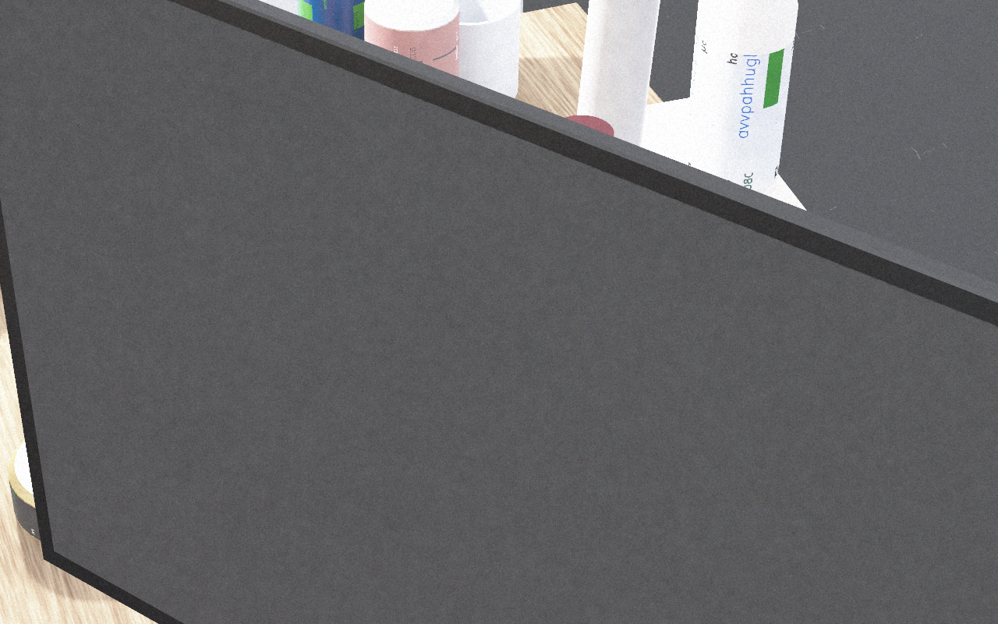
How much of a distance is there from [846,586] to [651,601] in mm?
88

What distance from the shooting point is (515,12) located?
154.7 centimetres

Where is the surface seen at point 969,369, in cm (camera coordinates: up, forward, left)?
(-1.7, 63.0, -14.0)

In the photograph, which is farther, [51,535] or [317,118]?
[51,535]

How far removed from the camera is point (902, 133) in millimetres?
3133

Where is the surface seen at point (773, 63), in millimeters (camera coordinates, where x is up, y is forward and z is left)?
(166, 1417, -183)

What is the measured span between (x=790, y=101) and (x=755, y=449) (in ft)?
8.36

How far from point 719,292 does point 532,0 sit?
2.79m

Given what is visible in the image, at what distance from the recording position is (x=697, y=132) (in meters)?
1.47

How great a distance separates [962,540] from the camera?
667mm

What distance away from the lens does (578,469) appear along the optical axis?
756 millimetres

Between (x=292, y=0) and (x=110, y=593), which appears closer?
(x=110, y=593)

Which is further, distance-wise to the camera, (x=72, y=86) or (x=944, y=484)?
(x=72, y=86)

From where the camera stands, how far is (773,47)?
1.41 metres

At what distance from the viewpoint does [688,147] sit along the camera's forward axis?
1485mm

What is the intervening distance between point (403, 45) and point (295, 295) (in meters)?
0.67

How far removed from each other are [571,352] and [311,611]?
23.5cm

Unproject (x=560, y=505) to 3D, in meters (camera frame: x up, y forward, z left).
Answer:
(-0.070, 0.772, -0.023)

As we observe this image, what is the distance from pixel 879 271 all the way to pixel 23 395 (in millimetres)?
457

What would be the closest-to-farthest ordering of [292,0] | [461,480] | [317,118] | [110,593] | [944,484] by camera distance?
[944,484], [317,118], [461,480], [110,593], [292,0]

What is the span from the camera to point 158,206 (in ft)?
2.69

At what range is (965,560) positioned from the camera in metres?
0.67

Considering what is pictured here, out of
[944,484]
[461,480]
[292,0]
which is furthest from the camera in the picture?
[292,0]
